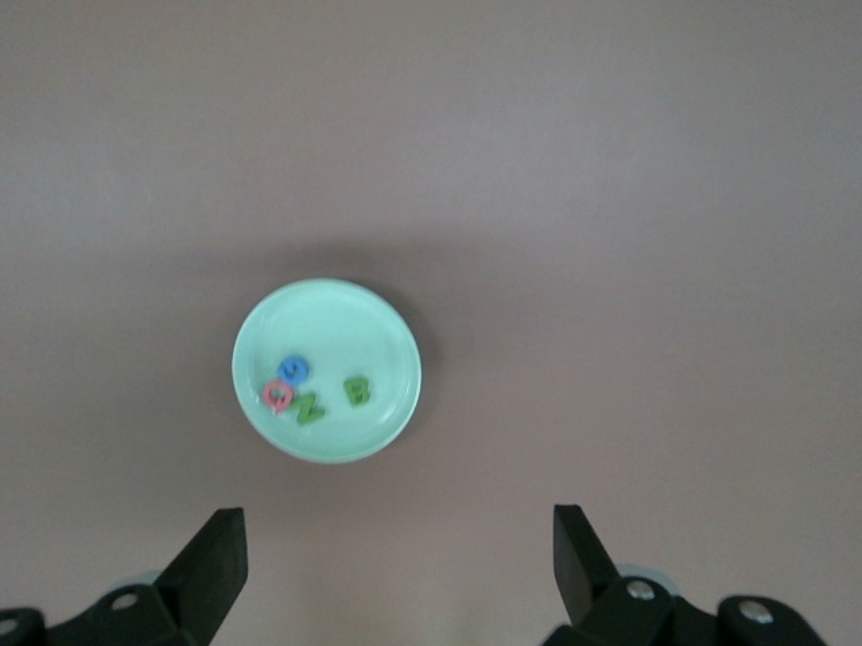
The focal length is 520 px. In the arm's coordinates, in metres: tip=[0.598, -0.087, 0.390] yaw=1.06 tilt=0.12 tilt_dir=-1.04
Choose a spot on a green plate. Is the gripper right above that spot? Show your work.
Green plate: at (357, 343)
Going straight down, the gripper lands at: (442, 299)
Error right in the image ≈ -0.091 m
Error up in the image ≈ -0.046 m
Image right, in the arm's axes = (cos(yaw), sin(yaw)) = (cos(1.06), sin(1.06)) = (0.489, 0.872)
Image up, in the arm's axes = (-sin(yaw), cos(yaw)) = (-0.872, 0.489)
Move = error right × image right + error up × image up = -0.091 × (0.489, 0.872) + (-0.046) × (-0.872, 0.489) = (-0.004, -0.102) m
Target = tip + move = (0.598, -0.087) + (-0.004, -0.102) = (0.594, -0.189) m
Distance to move = √((-0.004)² + (-0.102)²) = 0.102 m
Lined up (within 0.02 m)? 0.102 ≥ 0.02, so no
